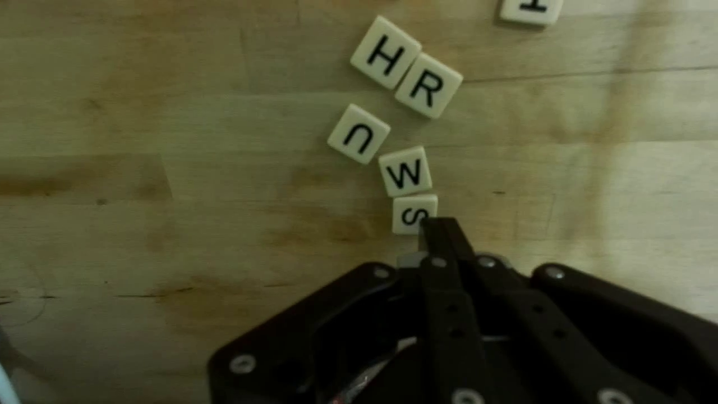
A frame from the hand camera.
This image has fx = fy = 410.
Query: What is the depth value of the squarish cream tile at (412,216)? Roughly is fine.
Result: around 18 centimeters
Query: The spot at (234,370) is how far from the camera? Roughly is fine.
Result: around 8 centimeters
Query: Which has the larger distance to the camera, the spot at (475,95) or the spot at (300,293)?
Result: the spot at (300,293)
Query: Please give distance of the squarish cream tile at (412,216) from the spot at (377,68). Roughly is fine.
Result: around 6 centimeters
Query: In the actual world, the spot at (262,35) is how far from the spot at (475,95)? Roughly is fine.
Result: around 8 centimeters
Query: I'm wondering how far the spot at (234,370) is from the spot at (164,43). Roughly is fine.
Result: around 12 centimeters
